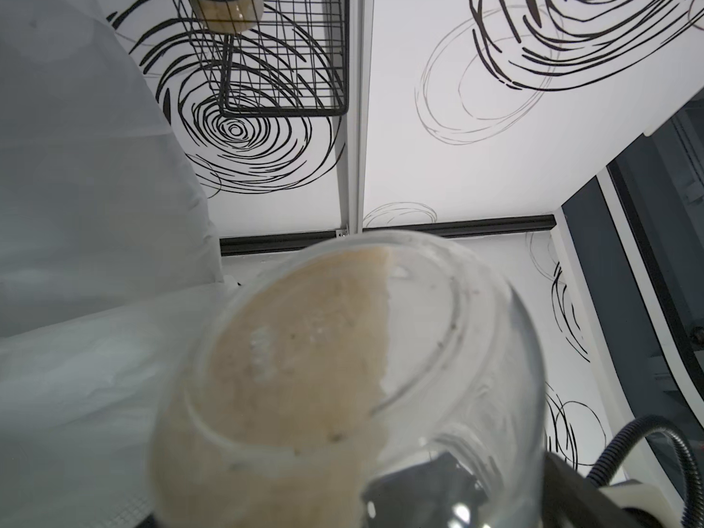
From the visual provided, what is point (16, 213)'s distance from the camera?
0.624 feet

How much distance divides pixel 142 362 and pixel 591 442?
82.0 cm

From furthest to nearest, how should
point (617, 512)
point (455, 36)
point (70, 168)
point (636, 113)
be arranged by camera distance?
point (636, 113) > point (455, 36) > point (70, 168) > point (617, 512)

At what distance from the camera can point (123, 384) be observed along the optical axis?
216 millimetres

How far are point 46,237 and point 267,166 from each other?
388 mm

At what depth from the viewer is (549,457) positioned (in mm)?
75

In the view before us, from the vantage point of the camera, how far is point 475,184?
2.124 feet

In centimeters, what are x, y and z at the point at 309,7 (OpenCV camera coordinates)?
(-4.2, -25.2, 35.0)

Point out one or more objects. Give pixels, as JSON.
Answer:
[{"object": "off-white moldy rice", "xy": [297, 364]}]

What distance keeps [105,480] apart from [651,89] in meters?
0.753

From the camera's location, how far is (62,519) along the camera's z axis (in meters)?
0.181

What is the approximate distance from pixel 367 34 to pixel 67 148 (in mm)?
286

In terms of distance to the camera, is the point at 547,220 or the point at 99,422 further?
the point at 547,220

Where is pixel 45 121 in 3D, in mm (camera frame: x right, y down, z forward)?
(-134, -58, 156)

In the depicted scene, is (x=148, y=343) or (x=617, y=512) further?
(x=148, y=343)

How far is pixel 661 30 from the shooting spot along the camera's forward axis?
1.240ft

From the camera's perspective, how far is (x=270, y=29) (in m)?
0.370

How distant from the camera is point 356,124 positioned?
0.454 m
